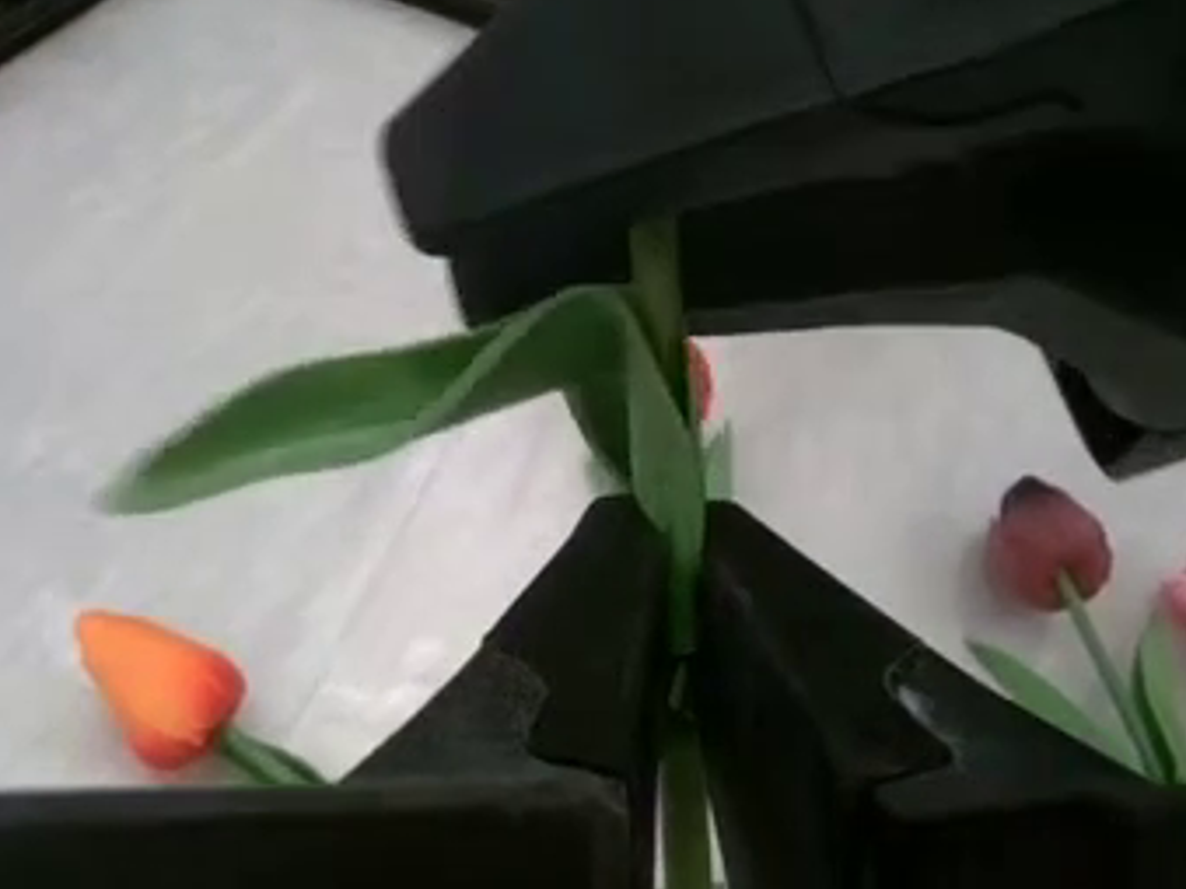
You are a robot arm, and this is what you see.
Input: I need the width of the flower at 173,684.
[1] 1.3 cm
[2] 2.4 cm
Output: 2
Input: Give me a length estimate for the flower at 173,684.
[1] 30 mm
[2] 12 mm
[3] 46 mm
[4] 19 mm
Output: 3
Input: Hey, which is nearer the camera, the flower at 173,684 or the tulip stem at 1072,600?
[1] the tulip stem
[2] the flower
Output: 2
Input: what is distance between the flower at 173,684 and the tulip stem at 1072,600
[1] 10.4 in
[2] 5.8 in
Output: 1
